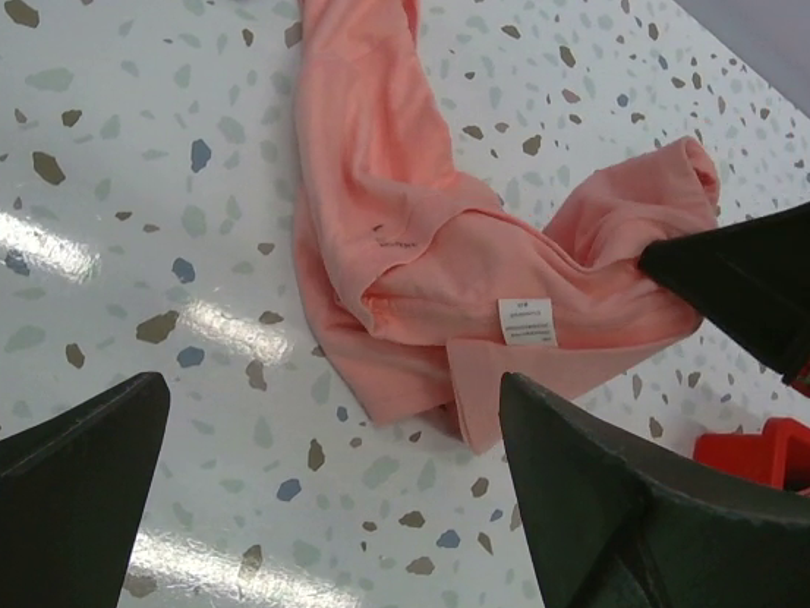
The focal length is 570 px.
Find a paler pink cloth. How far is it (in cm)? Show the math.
Location: (409, 249)
Endpoints: (300, 189), (717, 199)
Apparent span = sqrt((717 - 300)^2 + (199 - 189)^2) = 417 px
Actual span ≈ 23.0 cm
Depth = focal length * actual span / apparent span = 570 * 23.0 / 417 = 31.4 cm
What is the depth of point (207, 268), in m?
0.345
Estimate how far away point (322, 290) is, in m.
0.367
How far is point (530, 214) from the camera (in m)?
0.458
